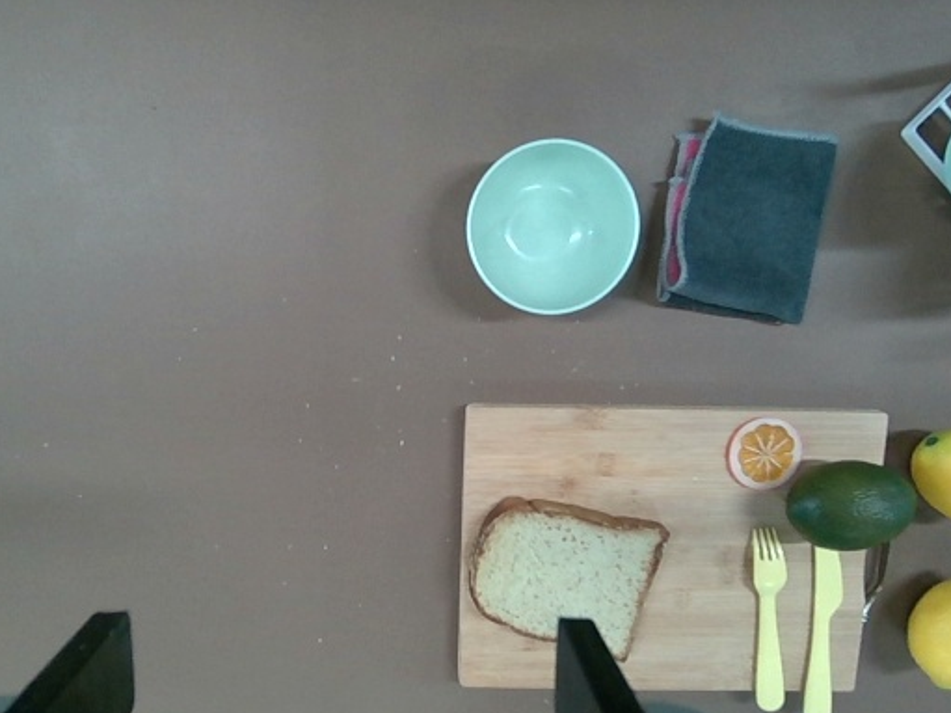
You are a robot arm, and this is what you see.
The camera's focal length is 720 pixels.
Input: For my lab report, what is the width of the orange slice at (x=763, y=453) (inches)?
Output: ~2.2 inches
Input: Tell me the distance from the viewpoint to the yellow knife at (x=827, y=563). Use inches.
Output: ~22.4 inches
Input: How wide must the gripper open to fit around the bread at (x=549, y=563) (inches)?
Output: ~5.6 inches
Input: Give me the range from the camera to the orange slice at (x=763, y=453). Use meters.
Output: ~0.554 meters
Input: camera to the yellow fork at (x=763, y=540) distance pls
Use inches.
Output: ~22.2 inches
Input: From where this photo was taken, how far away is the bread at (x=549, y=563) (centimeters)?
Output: ~55.7 centimeters
